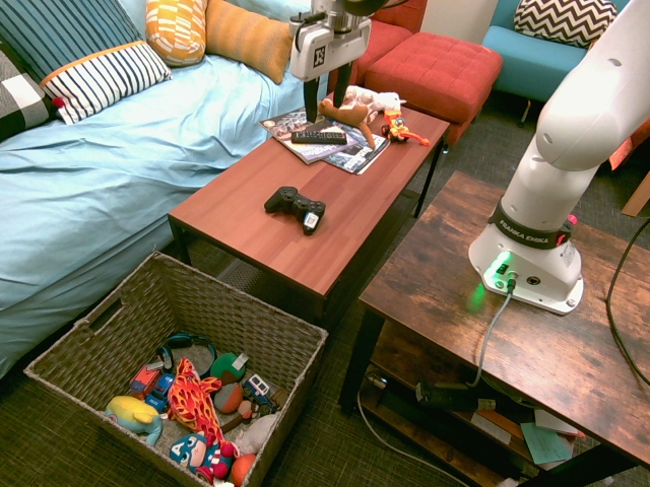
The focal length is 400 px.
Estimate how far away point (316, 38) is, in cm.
64.8
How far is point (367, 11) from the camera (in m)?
0.547
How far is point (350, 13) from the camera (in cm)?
56.4
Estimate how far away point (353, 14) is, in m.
0.563
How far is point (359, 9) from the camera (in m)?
0.545
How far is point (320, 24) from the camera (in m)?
0.664
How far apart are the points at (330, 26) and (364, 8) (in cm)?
13.4
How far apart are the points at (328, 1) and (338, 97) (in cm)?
20.8
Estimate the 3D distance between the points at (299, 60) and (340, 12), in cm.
9.9
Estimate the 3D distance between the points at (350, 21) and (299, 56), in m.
0.105
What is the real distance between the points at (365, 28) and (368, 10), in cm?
22.2
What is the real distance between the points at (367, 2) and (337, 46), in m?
0.183
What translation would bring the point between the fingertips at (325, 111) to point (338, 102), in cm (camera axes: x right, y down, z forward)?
2.8, -2.3, 1.8
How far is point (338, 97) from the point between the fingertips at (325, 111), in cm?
4.3
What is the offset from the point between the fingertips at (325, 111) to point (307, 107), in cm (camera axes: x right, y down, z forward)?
-3.5, 0.7, -4.5
